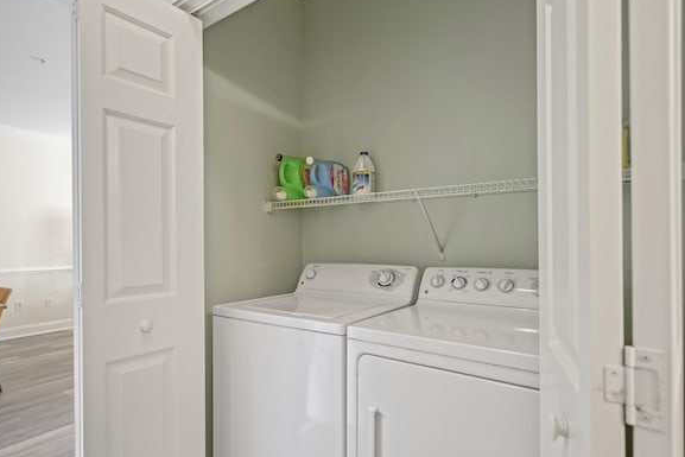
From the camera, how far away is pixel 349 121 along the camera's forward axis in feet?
7.31

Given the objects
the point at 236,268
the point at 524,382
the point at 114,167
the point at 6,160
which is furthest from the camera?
the point at 6,160

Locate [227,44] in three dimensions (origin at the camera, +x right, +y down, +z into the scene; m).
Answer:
(-0.59, -0.95, 1.96)

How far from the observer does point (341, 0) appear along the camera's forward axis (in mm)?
2303

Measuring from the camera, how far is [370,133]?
2146mm

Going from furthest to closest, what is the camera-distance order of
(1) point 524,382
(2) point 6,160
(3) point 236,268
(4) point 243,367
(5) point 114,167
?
1. (2) point 6,160
2. (3) point 236,268
3. (4) point 243,367
4. (5) point 114,167
5. (1) point 524,382

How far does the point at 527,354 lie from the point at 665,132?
2.27 ft

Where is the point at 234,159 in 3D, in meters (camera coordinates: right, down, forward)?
(-0.56, -0.36, 1.97)

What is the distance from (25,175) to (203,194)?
5.09 meters

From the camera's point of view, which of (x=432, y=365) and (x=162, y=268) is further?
(x=162, y=268)

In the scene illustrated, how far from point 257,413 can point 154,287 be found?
0.68m

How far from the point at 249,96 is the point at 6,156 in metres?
4.90

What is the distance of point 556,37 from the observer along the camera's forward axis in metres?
0.76

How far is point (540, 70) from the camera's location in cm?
90

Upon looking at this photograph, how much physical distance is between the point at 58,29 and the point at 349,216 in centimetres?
256

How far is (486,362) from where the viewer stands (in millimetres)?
1041

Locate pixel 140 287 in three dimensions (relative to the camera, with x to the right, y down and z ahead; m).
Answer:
(-0.75, 0.22, 1.41)

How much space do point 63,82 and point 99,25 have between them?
314cm

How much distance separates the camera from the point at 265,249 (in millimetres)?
2135

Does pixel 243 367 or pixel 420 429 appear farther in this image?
pixel 243 367

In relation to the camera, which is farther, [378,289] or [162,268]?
[378,289]

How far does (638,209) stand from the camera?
49 cm

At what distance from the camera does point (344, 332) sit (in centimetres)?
134
